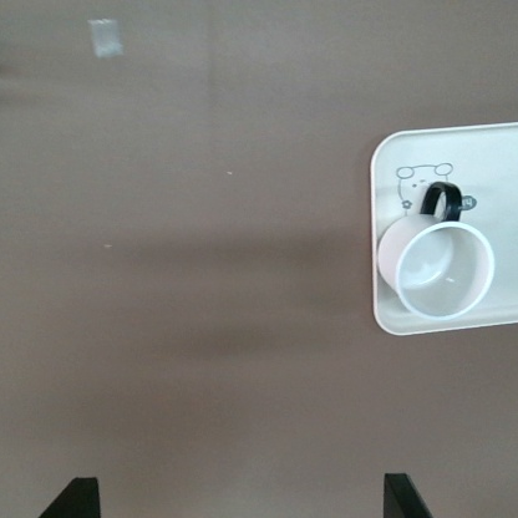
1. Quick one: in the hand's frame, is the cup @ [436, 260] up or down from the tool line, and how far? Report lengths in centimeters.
The up/down offset of the cup @ [436, 260] from the tool axis, in the gripper's frame, is 7.8 cm up.
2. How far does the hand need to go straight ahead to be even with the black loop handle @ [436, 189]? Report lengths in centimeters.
About 32.3 cm.
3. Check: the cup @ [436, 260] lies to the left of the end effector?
nope
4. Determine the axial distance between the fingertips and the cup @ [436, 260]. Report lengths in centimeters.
Still 36.0 cm.
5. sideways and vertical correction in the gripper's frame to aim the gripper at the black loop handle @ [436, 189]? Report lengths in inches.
Move the gripper 6.6 in right and 5.8 in up.
